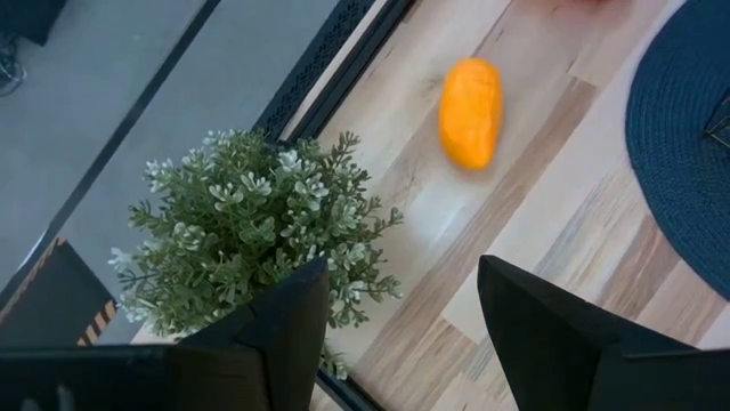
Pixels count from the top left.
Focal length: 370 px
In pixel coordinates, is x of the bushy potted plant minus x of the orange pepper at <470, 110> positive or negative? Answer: Negative
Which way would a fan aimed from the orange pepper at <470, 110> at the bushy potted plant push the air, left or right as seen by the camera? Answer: Left
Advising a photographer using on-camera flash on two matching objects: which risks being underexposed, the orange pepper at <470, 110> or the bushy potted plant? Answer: The orange pepper
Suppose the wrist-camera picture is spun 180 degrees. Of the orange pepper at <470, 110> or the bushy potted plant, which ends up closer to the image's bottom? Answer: The orange pepper
